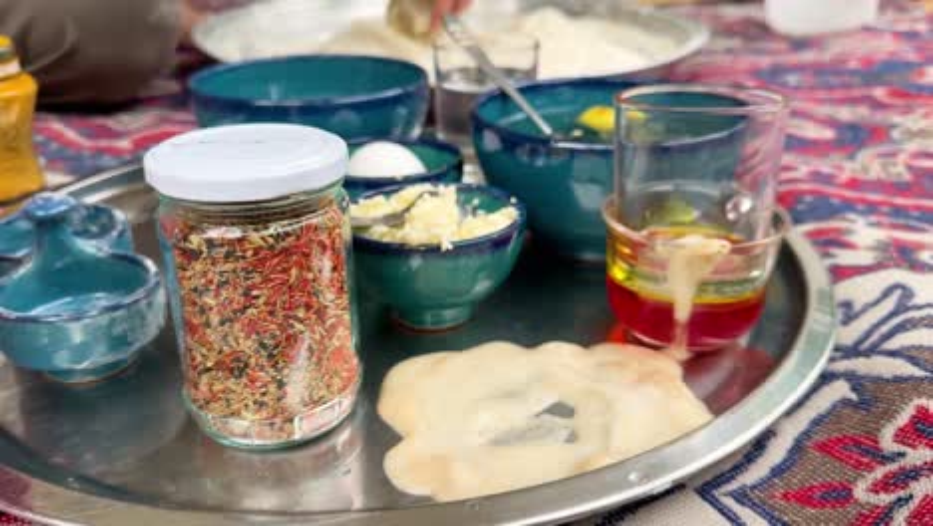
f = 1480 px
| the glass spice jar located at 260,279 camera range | 21.2 inches |
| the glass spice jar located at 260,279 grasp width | 2.6 inches |
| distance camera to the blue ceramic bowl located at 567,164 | 26.9 inches |
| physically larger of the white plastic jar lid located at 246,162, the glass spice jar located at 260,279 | the glass spice jar |
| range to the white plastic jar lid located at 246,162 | 20.7 inches |
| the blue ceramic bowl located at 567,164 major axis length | 4.8 inches |
